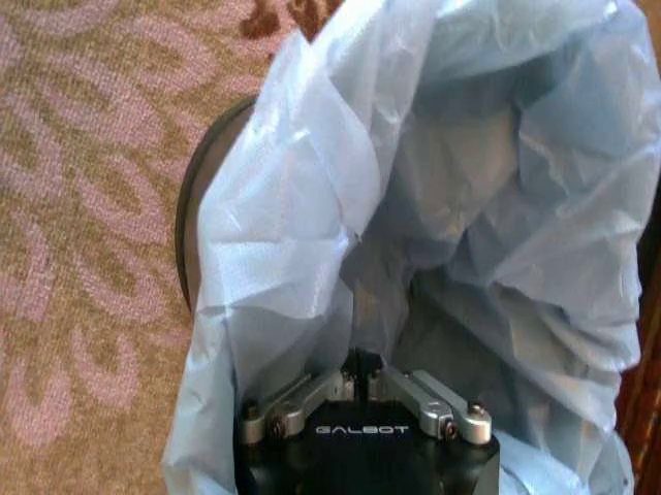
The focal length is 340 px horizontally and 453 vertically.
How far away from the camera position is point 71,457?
32.6 centimetres

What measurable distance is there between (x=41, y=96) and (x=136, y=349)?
0.609 ft

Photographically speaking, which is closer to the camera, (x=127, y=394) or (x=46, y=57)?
(x=46, y=57)

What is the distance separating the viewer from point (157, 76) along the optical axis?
0.314 meters

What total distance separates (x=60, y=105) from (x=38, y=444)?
0.235 metres

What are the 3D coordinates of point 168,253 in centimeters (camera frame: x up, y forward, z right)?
(0.1, 33.3, -16.3)

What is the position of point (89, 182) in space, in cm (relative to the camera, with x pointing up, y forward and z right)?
(4.9, 30.5, -22.2)

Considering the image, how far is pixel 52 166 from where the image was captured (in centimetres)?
29.3

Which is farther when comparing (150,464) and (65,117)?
(150,464)

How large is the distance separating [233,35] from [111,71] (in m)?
0.113

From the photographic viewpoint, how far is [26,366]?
303 millimetres

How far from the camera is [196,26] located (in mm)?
321

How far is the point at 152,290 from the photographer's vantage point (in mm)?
332

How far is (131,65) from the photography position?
306mm

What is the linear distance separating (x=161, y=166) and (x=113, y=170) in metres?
0.041

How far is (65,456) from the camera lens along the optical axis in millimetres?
324

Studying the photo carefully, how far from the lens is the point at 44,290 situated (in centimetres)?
30.1

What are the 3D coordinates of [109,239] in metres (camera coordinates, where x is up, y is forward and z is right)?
(0.010, 0.316, -0.210)

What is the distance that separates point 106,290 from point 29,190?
3.43 inches

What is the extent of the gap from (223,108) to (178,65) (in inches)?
1.93
